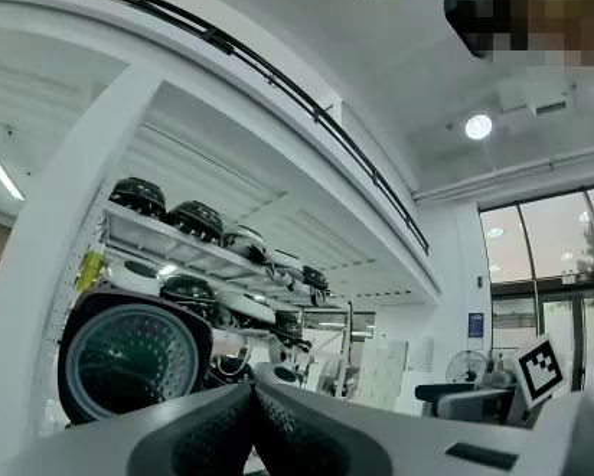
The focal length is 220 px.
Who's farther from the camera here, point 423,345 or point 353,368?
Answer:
point 353,368
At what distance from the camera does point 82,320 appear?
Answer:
around 0.7 feet
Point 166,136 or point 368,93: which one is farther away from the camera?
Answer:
point 368,93
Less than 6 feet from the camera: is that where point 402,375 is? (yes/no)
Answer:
no
